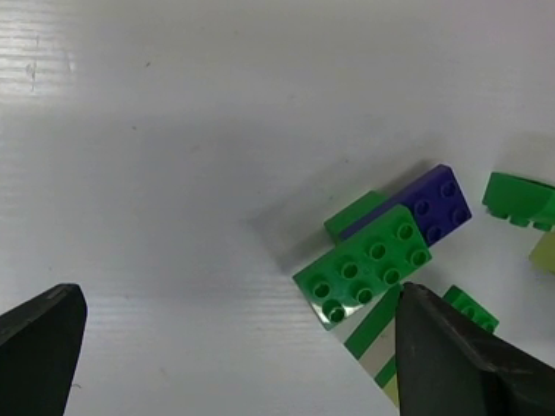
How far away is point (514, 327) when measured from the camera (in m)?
0.363

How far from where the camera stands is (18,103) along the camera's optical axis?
0.803 ft

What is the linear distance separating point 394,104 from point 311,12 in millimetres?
64

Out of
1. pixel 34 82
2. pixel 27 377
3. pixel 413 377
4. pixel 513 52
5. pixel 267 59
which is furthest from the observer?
pixel 513 52

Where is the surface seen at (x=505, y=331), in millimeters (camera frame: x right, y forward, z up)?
(142, 362, -77)

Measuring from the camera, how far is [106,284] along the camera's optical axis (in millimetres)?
276

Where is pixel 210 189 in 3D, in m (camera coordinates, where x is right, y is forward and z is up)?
(-0.033, 0.281, 0.009)

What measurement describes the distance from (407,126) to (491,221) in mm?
81

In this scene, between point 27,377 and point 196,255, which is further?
point 196,255

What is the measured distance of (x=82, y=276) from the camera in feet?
0.891

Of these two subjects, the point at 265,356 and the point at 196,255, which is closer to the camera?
the point at 196,255

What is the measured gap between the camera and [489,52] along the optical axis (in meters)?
0.309

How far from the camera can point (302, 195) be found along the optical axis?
0.296 m

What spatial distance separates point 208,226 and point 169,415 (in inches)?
4.27

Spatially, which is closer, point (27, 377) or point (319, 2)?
point (27, 377)

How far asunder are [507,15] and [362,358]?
19.4cm

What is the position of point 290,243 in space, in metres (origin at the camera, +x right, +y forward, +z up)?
(0.007, 0.301, -0.019)

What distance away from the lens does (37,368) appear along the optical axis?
0.370 feet

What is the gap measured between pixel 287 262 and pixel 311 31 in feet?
0.380

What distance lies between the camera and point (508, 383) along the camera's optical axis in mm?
82

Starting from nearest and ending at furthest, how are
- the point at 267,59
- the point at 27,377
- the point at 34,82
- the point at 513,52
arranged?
the point at 27,377
the point at 34,82
the point at 267,59
the point at 513,52

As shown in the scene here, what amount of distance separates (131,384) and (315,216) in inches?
5.15

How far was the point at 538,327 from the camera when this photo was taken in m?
0.368
